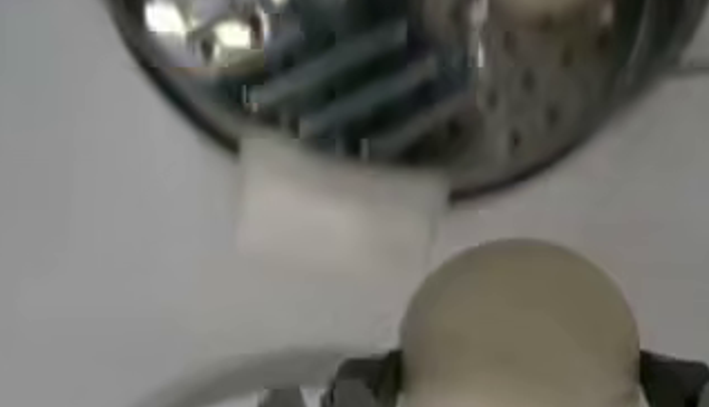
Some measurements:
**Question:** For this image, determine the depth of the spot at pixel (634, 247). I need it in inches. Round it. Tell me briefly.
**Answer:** The camera is separated from the spot at pixel (634, 247) by 21 in.

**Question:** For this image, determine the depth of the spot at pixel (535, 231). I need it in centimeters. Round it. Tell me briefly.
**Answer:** In this image, the depth of the spot at pixel (535, 231) is roughly 52 cm.

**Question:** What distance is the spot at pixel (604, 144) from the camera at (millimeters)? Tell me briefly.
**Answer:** The z-distance from the camera to the spot at pixel (604, 144) is 540 mm.

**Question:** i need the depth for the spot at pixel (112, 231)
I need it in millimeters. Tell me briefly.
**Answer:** The spot at pixel (112, 231) appears at a camera distance of 514 mm.

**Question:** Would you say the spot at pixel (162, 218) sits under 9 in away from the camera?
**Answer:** no

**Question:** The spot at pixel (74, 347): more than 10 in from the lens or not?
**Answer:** yes

